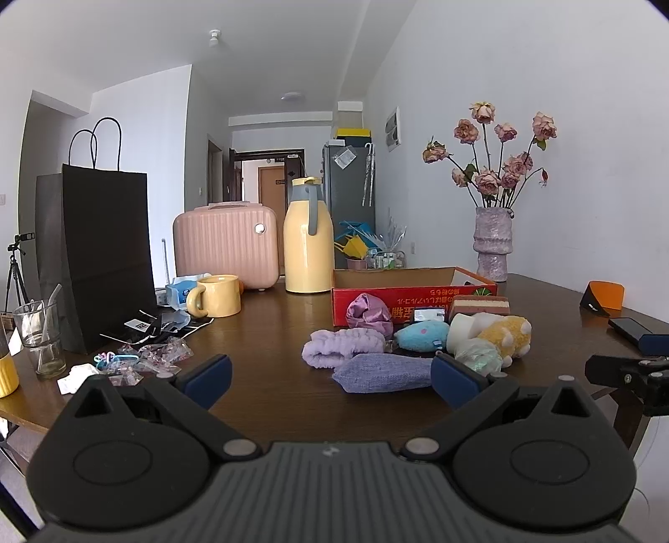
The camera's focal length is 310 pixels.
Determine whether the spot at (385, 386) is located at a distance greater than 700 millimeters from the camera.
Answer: No.
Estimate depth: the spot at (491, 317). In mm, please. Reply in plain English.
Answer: The depth of the spot at (491, 317) is 436 millimeters.
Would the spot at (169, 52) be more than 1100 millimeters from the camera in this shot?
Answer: Yes.
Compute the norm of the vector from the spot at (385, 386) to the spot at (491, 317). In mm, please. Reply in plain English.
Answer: The spot at (385, 386) and the spot at (491, 317) sit about 233 millimeters from each other.
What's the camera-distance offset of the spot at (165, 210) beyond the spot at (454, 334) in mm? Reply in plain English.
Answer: Along the viewing axis, the spot at (165, 210) lies beyond the spot at (454, 334) by 2338 millimeters.
